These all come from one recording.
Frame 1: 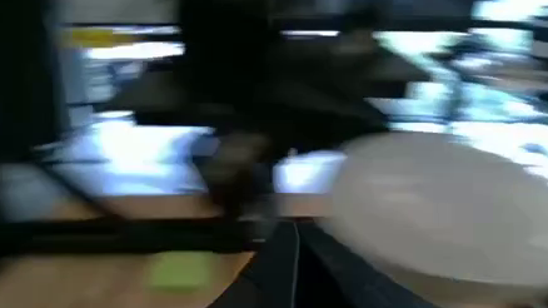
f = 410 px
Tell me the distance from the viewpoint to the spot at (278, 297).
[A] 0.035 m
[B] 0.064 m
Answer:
[B]
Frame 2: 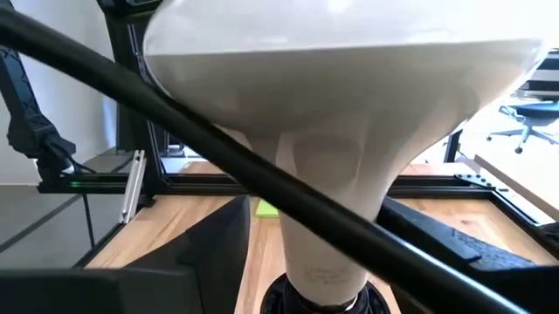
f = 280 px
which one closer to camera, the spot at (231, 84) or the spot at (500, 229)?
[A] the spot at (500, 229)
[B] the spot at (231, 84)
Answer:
[B]
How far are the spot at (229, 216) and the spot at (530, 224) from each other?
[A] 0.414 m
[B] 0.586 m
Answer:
[B]
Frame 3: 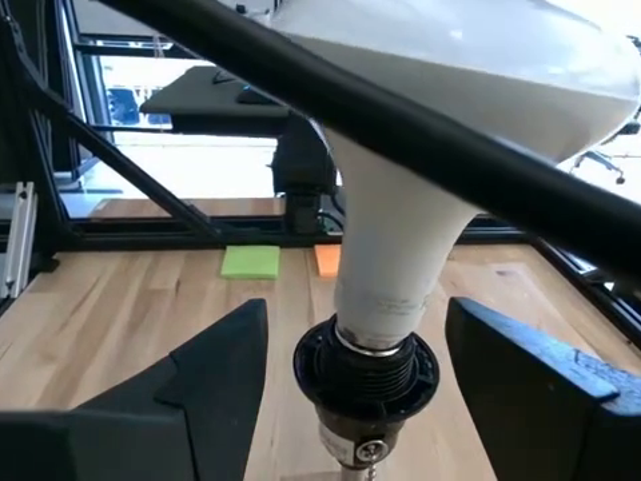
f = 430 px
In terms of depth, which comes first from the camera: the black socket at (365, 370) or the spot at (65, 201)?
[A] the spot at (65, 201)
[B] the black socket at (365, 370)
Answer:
[B]
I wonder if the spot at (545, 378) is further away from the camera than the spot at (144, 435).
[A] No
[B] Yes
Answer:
[B]
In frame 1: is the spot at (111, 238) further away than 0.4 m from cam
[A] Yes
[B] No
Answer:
[A]
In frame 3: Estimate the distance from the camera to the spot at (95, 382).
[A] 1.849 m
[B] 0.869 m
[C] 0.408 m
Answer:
[C]
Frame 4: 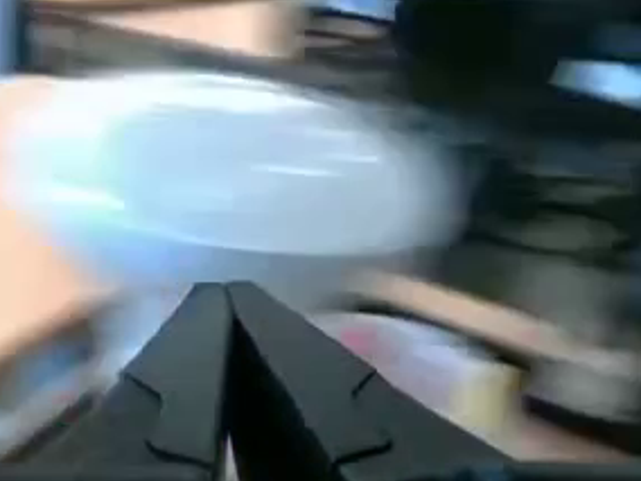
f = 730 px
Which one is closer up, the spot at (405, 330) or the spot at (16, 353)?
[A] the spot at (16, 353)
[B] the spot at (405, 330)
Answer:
[B]
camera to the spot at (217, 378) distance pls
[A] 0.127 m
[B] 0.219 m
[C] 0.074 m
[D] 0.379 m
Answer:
[C]
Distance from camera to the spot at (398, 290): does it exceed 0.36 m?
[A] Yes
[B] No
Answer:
[A]
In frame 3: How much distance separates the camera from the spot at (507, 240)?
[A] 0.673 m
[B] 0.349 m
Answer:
[A]
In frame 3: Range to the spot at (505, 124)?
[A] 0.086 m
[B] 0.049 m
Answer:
[A]
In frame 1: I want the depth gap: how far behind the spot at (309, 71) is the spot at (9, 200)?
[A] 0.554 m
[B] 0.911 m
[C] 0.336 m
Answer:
[C]
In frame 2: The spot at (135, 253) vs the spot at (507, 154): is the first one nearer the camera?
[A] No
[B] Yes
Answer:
[B]
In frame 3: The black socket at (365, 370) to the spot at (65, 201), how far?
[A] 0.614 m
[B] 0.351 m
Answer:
[A]
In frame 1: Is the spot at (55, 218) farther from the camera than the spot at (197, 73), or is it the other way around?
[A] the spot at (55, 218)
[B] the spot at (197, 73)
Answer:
[A]
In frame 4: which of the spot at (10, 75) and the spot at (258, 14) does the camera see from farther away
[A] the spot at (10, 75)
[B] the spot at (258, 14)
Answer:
[B]
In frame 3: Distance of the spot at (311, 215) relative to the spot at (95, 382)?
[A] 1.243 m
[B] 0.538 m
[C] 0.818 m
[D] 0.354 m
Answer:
[D]
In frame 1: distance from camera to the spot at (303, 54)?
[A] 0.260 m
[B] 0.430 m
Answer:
[A]
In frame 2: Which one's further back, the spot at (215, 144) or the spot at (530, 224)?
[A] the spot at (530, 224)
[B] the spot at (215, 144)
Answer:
[A]
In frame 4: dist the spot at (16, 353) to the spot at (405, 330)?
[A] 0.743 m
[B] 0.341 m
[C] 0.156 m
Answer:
[B]
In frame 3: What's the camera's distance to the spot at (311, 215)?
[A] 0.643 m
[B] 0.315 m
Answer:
[A]
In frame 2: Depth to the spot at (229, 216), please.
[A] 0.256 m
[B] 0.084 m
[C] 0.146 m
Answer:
[B]
